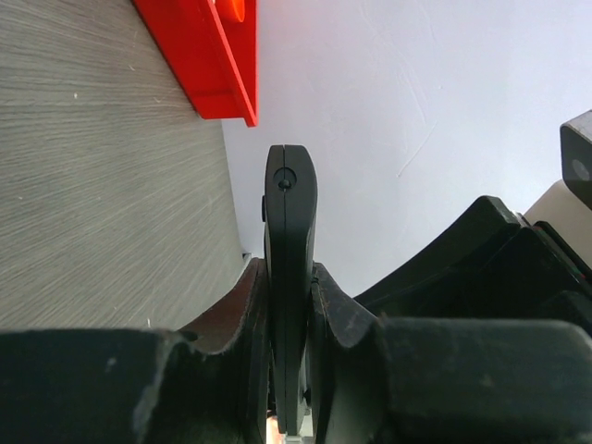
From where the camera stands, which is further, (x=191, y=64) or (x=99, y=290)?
(x=191, y=64)

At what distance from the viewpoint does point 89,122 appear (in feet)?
0.866

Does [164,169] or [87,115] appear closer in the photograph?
[87,115]

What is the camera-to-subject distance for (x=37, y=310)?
0.669 ft

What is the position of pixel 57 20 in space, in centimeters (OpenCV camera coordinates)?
(-16.0, -13.6, 24.0)

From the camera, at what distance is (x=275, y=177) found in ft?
0.316

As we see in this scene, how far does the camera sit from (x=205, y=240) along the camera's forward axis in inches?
19.23

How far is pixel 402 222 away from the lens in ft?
2.323

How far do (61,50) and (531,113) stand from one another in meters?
0.692

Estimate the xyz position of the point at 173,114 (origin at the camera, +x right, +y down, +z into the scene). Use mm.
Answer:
(-143, -127, 417)

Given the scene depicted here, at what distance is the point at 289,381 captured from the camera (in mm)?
132

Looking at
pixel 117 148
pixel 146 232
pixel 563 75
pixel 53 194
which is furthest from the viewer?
pixel 563 75

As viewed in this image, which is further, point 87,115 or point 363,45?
point 363,45

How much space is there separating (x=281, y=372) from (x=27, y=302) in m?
0.161

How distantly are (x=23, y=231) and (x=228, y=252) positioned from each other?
1.311 ft

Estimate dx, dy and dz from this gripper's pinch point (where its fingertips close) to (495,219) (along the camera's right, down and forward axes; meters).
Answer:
(0.094, -0.020, 0.016)

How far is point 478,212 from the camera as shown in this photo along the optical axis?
0.567ft

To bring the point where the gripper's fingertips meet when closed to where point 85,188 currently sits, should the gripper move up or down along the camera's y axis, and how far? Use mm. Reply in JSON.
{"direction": "up", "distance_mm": 43}

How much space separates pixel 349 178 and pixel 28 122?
545mm

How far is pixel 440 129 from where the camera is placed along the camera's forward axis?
25.57 inches

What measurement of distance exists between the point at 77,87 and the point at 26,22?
0.046 m

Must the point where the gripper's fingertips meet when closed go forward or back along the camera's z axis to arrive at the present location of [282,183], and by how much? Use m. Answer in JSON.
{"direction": "back", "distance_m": 0.053}

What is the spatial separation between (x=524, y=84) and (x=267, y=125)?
1.475 ft

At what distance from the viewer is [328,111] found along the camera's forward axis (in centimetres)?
65.4

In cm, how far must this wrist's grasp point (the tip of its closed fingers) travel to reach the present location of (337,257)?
60.0

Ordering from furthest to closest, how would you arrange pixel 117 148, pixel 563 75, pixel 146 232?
pixel 563 75
pixel 146 232
pixel 117 148

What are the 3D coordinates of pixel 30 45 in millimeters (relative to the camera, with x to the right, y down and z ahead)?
(-160, -107, 215)
